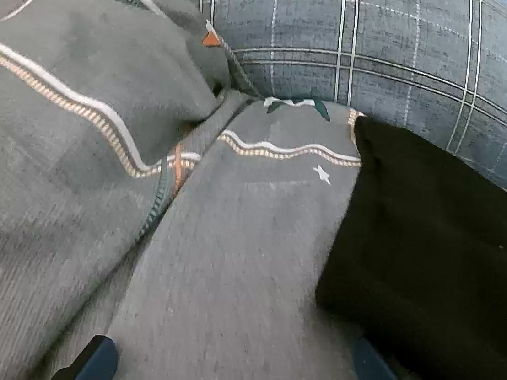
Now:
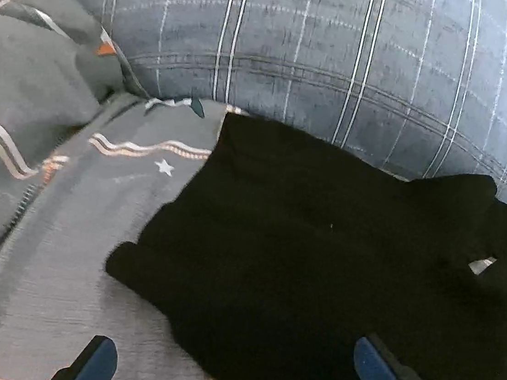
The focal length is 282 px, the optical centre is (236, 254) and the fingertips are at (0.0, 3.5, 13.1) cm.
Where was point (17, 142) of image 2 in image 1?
[132, 131]
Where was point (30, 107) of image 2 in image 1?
[143, 92]
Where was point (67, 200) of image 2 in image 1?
[213, 208]
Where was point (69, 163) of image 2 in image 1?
[201, 161]
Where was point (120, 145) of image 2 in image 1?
[256, 144]
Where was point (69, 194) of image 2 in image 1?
[217, 199]
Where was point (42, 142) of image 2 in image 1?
[159, 136]
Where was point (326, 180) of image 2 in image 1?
[470, 197]
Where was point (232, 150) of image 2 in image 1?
[376, 158]
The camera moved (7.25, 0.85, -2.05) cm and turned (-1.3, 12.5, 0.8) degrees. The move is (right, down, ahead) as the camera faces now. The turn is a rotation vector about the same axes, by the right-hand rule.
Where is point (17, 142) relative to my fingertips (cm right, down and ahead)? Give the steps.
Match in image 1: (132, 131)
Lens distortion: too large to triangulate
Depth ≈ 15.8 cm
Right of the camera ≈ -17.2 cm
Down from the camera ≈ -8.8 cm
Offset = (right, down, depth) - fingertips = (-17.2, -8.8, 15.8) - (0.0, 3.5, 13.1) = (-17.2, -12.3, 2.7) cm
If I closed now, would that point be between the fingertips? no
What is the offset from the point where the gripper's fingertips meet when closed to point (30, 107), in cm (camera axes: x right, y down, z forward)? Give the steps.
Match in image 1: (143, 92)
Lens distortion: too large to triangulate
Depth ≈ 16.5 cm
Right of the camera ≈ -17.3 cm
Down from the camera ≈ -12.4 cm
Offset = (right, down, depth) - fingertips = (-17.3, -12.4, 16.5) - (0.0, 3.5, 13.1) = (-17.3, -15.9, 3.4) cm
If I closed now, would that point be between the fingertips? no
